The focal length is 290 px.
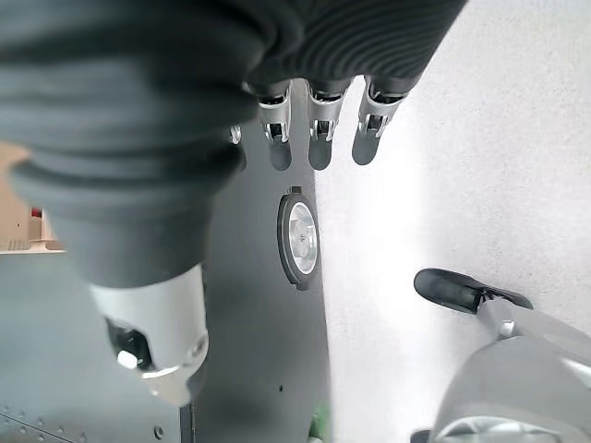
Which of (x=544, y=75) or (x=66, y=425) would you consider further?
(x=544, y=75)

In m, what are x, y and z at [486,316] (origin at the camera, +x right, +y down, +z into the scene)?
(0.282, 0.110, 0.402)

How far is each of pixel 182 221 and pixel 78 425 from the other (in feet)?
1.223

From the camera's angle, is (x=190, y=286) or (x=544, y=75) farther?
(x=544, y=75)

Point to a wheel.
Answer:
(297, 238)

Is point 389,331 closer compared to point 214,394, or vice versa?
point 214,394

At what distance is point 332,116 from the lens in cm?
15.4

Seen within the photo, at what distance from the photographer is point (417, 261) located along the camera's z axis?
1.875 ft

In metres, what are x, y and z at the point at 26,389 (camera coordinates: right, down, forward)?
(-0.306, 0.184, 0.349)

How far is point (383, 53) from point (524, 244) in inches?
23.15

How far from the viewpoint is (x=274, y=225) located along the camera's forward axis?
47.3cm

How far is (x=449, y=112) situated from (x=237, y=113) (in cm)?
64.0

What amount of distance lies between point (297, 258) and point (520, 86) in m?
0.506

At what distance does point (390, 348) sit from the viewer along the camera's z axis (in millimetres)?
583

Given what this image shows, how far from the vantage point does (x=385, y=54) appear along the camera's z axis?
3.10 inches

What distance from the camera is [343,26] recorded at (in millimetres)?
66

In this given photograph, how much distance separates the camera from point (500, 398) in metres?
0.195

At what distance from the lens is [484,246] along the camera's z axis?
0.531 metres
